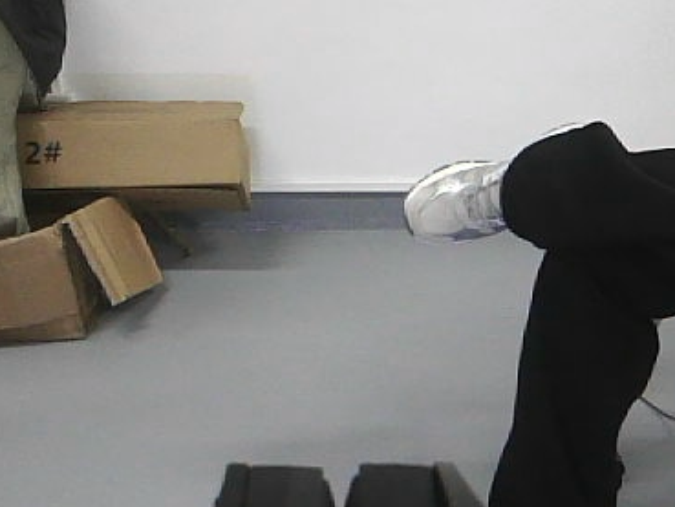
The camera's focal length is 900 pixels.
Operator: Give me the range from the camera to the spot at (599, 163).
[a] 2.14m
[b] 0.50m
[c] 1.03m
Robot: c
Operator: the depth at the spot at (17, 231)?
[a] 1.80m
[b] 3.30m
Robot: a
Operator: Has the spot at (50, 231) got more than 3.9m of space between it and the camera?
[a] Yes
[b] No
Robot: b
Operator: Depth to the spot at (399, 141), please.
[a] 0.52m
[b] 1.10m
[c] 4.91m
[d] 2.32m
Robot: d
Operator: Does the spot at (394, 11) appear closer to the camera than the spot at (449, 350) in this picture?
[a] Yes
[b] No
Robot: b
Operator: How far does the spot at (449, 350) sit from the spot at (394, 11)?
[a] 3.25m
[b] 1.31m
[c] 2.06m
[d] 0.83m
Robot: d
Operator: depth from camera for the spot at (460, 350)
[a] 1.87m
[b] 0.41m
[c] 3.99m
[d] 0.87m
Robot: a
